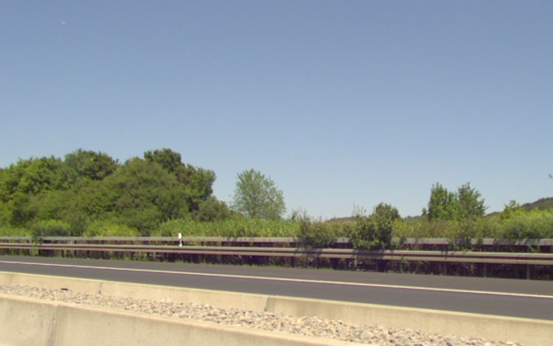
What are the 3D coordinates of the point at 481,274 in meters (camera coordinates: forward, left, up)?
(19.32, -6.40, -3.10)

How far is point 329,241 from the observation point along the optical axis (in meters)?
23.1

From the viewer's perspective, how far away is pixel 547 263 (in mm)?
17469

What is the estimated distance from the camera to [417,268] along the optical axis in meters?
21.5

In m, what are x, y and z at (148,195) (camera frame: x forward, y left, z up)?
(76.81, 15.36, -2.73)

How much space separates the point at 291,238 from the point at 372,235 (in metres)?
4.55

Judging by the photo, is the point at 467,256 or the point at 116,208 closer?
the point at 467,256

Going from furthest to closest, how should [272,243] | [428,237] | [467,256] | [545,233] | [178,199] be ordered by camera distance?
1. [178,199]
2. [272,243]
3. [428,237]
4. [467,256]
5. [545,233]

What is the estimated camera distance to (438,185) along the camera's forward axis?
50223 mm

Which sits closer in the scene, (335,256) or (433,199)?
(335,256)

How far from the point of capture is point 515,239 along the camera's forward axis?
18430 millimetres

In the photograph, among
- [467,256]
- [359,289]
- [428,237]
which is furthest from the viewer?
[428,237]

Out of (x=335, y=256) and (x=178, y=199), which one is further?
(x=178, y=199)

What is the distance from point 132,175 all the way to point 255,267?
56818mm

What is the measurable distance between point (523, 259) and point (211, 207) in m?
61.7

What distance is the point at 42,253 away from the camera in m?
37.9

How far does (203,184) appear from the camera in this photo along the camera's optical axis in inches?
3162

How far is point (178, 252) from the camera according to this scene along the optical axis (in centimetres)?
2869

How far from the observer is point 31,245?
41.1 metres

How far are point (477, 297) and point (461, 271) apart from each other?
8140 millimetres

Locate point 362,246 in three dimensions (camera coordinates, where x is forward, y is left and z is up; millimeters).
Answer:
(21797, -2995, -2506)

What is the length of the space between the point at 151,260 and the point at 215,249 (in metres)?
5.22

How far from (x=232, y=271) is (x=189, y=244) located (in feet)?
21.8
